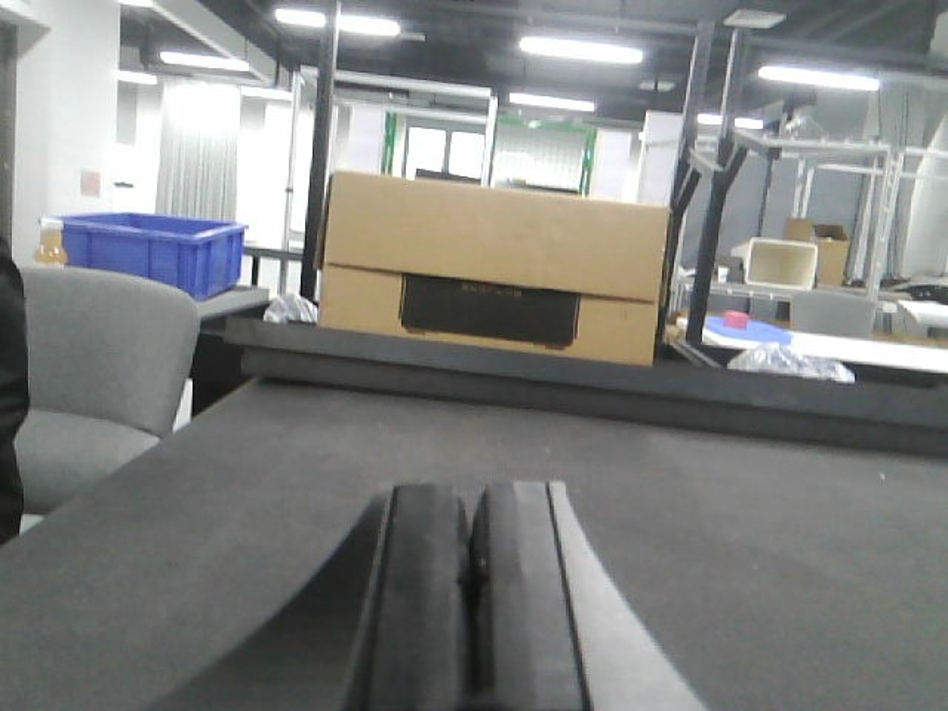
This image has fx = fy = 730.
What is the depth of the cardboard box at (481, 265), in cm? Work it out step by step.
Actual size ~ 43.1 cm
Opposite edges: (326, 247), (659, 287)
Apparent size = sqrt((659 - 326)**2 + (287 - 247)**2) = 335 px
Depth = focal length * actual size / apparent size = 730 * 43.1 / 335 = 93.9 cm
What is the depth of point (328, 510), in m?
0.589
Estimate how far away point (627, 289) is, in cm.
93.4
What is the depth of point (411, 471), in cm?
69.1
